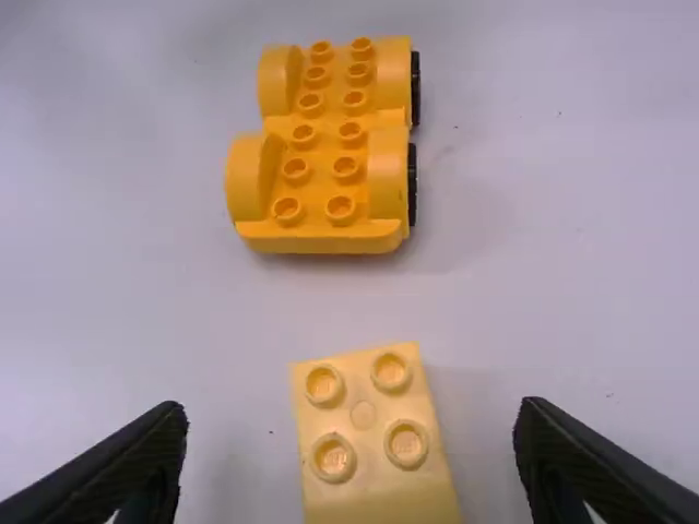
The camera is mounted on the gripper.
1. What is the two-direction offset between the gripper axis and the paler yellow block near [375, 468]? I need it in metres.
0.004 metres right, then 0.006 metres down
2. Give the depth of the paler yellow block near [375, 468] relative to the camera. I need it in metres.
0.091 metres
